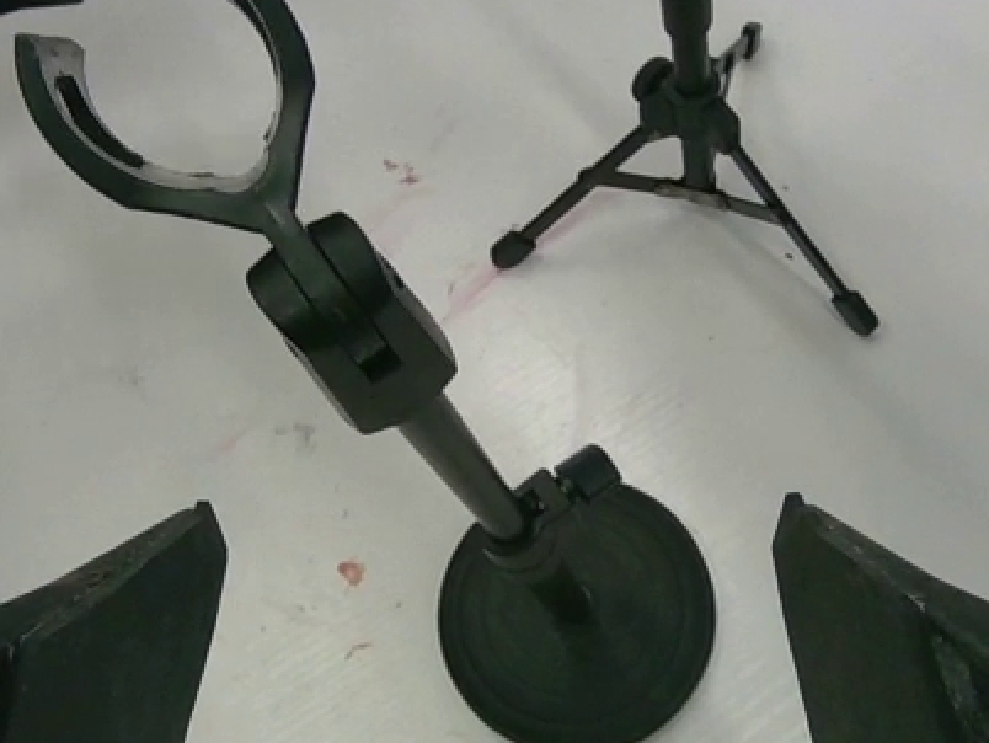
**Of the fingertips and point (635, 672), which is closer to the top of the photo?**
The fingertips.

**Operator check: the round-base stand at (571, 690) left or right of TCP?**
Right.

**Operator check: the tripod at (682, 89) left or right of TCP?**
Right.

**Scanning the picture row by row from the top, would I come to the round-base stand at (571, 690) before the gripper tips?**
No.

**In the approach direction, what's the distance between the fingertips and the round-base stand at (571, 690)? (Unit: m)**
Around 0.080 metres.

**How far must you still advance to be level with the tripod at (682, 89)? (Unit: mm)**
Around 266 millimetres.

